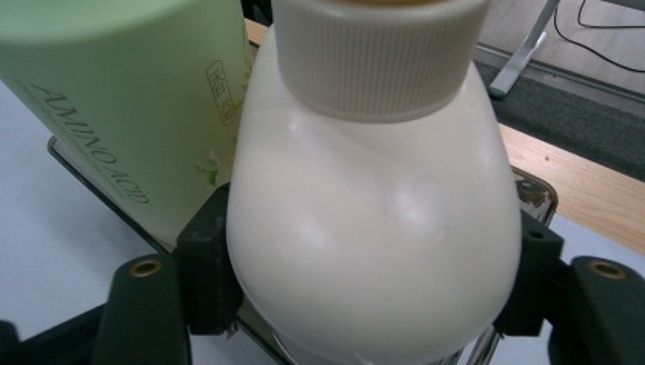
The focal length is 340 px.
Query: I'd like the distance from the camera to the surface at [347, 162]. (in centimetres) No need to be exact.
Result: approximately 6 cm
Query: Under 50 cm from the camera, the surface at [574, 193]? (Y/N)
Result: Y
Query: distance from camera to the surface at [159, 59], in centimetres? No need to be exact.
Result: approximately 9 cm
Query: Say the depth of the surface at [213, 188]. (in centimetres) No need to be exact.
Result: approximately 12 cm
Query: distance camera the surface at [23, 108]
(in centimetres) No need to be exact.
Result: approximately 33 cm
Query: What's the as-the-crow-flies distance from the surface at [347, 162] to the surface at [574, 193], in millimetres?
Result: approximately 314 mm
